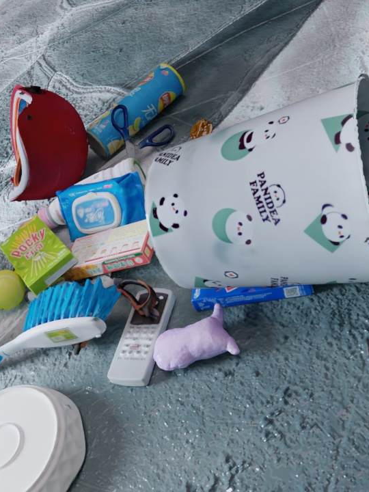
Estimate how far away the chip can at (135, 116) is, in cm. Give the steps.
Edge pixels: (90, 148), (178, 72)
True size across the line of sight ≈ 22.3 cm
Size in pixels = √((178 − 90)² + (148 − 72)²) = 116 px
Focal length ≈ 630 px
Distance = focal length × true size ÷ size in pixels = 630 × 22.3 ÷ 116 = 121.1 cm
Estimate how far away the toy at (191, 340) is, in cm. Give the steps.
Edge pixels: (153, 359), (225, 329)
True size across the line of sight ≈ 9.8 cm
Size in pixels = √((225 − 153)² + (359 − 329)²) = 78 px
Distance = focal length × true size ÷ size in pixels = 630 × 9.8 ÷ 78 = 79.2 cm
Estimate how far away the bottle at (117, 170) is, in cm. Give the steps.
Edge pixels: (40, 219), (140, 167)
True size across the line of sight ≈ 19.5 cm
Size in pixels = √((140 − 40)² + (219 − 167)²) = 113 px
Distance = focal length × true size ÷ size in pixels = 630 × 19.5 ÷ 113 = 108.7 cm
